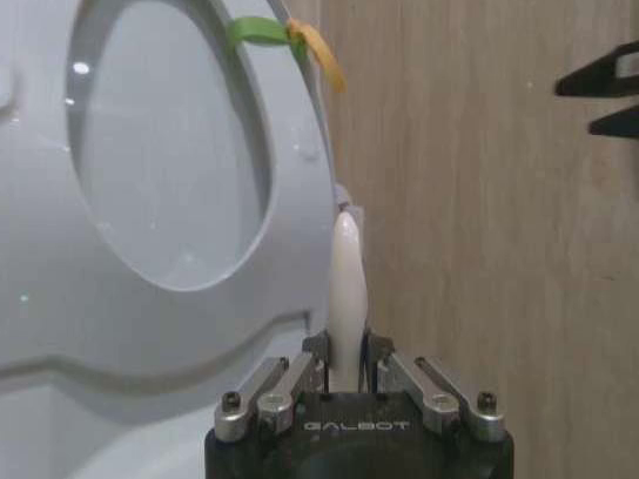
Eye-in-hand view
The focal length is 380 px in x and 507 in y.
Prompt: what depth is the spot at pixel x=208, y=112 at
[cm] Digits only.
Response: 47.4

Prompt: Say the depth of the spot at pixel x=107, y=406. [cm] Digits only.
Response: 35.0

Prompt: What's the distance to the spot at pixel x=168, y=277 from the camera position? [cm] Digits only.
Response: 42.0

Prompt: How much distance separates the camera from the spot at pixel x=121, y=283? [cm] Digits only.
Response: 33.7

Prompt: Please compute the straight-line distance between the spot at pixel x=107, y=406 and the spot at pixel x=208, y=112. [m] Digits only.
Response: 0.270

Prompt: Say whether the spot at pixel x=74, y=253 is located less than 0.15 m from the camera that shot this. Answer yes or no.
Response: no

